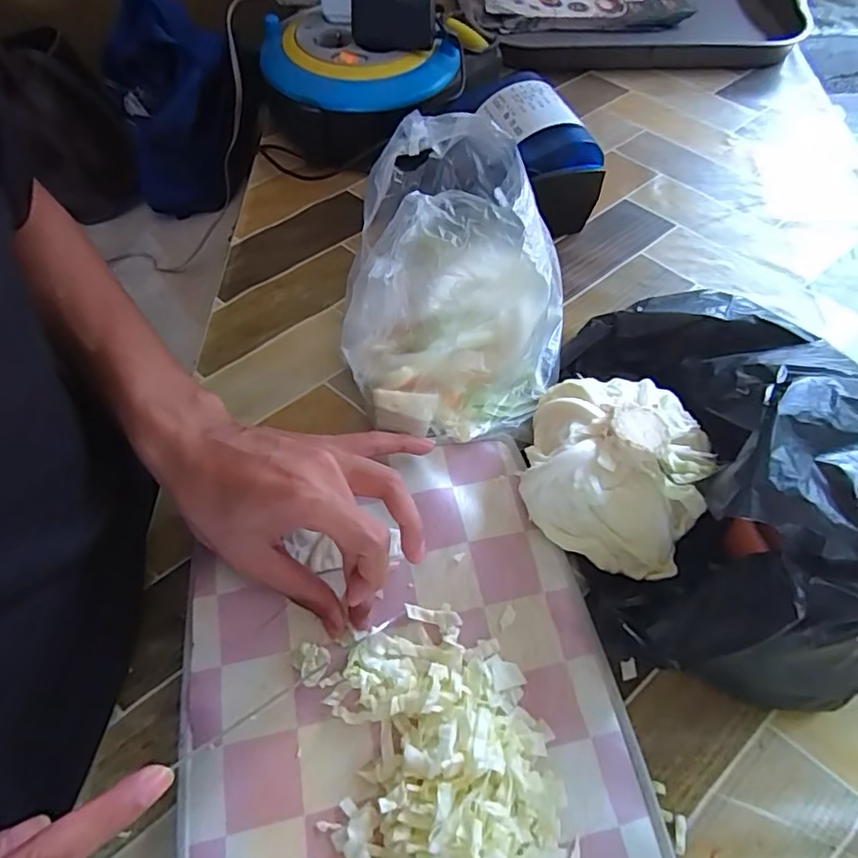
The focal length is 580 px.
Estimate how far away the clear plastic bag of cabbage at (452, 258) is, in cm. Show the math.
Endpoints: (454, 113), (454, 443)
Physical span ≈ 21.5 cm
Apparent span = 443 − 113 = 330 px
Depth = focal length × physical span ÷ apparent span = 580 × 21.5 ÷ 330 = 37.8 cm
